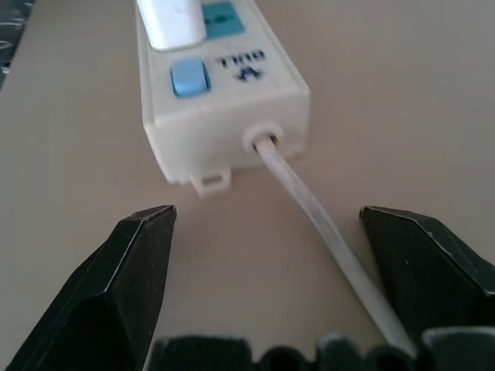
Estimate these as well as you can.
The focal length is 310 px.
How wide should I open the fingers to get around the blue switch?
0.5 in
